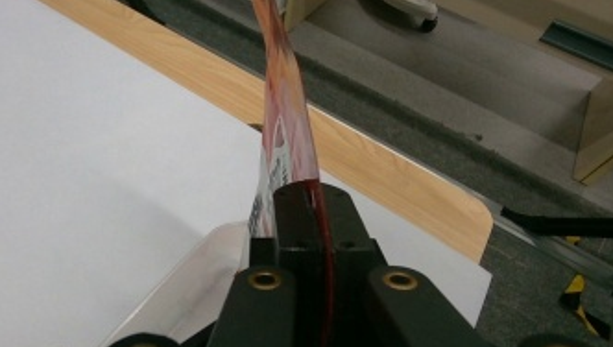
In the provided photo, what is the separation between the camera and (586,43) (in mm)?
1114

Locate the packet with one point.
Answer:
(287,143)

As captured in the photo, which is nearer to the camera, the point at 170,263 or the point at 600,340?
the point at 170,263

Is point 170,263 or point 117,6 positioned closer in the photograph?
point 170,263

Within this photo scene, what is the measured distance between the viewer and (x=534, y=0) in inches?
43.71

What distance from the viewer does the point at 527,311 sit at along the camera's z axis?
1.053 meters

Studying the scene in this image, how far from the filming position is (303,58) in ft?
4.885

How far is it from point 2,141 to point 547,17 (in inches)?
49.29

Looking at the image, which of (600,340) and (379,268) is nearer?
(379,268)

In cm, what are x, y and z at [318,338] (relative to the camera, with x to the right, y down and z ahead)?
(0.2, 3.4, 8.1)

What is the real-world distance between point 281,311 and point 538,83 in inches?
73.16

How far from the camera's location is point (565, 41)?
113.5cm

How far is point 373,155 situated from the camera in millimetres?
440

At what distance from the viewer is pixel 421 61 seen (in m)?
1.603

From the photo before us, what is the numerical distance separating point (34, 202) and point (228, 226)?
17.3 centimetres

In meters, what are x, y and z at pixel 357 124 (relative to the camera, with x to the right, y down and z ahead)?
(0.161, -0.157, 1.330)

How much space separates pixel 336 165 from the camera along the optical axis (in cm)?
42.2

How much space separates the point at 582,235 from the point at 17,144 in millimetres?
1240
